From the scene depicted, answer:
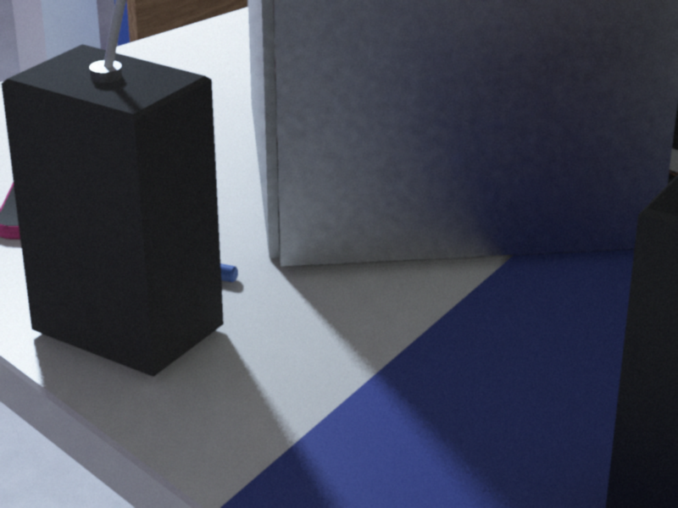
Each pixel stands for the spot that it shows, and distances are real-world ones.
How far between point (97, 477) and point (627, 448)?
0.243 m

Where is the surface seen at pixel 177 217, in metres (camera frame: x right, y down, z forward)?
(-0.071, -0.016, 0.642)

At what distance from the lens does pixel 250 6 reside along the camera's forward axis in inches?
33.66

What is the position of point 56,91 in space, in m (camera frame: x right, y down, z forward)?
(-0.120, -0.069, 0.619)

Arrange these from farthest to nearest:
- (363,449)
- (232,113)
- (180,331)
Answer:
(232,113)
(180,331)
(363,449)

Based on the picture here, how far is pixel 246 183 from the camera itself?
83.7 cm

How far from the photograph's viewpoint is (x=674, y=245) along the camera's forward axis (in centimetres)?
47.7

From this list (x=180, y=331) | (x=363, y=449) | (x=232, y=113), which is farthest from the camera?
(x=232, y=113)

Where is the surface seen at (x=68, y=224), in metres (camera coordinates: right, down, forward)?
(-0.120, -0.013, 0.648)

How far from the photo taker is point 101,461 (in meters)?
0.635

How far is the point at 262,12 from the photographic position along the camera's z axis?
69.3 centimetres

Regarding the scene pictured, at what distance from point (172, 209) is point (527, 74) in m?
0.191

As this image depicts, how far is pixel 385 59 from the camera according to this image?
0.695 meters

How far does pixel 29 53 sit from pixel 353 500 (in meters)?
2.271

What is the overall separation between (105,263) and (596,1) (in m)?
0.261

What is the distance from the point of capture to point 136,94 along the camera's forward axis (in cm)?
61.7

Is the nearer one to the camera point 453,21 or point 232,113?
point 453,21

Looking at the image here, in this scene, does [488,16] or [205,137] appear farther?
[488,16]

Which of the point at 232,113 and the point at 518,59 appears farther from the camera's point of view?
the point at 232,113

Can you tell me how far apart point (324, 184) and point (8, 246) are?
0.579 ft

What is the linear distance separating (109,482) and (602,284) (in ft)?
0.874

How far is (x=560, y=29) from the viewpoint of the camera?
69.7cm

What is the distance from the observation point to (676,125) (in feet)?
2.632
